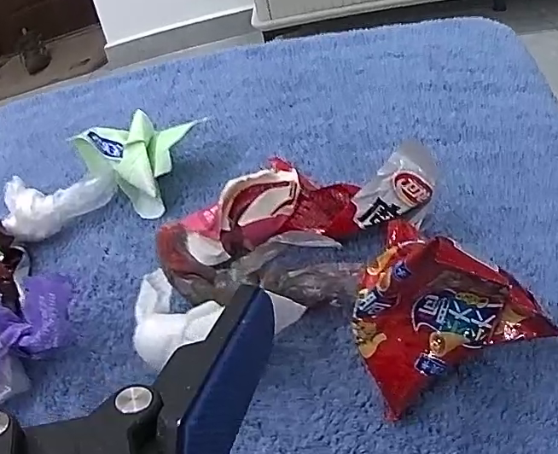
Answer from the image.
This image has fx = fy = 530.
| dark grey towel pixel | No dark grey towel in this image |
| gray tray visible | No |
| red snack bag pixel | (439, 317) |
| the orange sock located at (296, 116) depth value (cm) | No orange sock in view |
